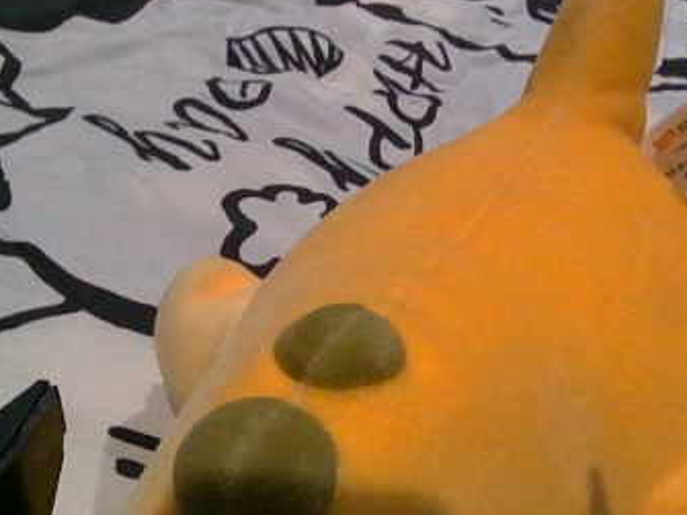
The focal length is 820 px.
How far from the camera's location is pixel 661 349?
16.7cm

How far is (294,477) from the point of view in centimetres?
11.0

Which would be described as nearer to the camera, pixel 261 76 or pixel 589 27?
pixel 589 27

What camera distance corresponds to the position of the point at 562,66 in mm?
220

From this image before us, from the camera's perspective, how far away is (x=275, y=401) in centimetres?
11.9

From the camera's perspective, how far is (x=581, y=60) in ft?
0.713

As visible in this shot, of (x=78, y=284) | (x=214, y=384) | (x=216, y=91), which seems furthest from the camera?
(x=216, y=91)

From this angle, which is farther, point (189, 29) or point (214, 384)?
point (189, 29)

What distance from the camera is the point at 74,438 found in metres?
0.249

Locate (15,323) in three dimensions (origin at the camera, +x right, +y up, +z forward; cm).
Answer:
(-11.4, -2.3, 28.0)

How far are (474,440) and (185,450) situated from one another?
4.6 centimetres

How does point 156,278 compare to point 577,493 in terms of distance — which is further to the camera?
point 156,278

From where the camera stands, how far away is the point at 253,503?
0.106 meters

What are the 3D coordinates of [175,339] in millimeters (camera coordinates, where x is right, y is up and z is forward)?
(-50, -24, 242)

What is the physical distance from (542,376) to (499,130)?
89 millimetres

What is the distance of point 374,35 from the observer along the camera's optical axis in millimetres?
559

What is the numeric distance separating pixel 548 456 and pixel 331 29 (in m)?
0.456

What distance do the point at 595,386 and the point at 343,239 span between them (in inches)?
2.40

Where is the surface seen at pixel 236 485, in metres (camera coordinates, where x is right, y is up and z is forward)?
(-0.014, -0.029, 0.107)

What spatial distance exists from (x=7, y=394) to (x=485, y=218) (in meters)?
0.165

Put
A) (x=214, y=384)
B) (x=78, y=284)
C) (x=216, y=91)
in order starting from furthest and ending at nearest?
(x=216, y=91), (x=78, y=284), (x=214, y=384)

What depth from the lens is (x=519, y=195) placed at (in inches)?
7.33

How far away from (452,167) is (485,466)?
9.2 cm
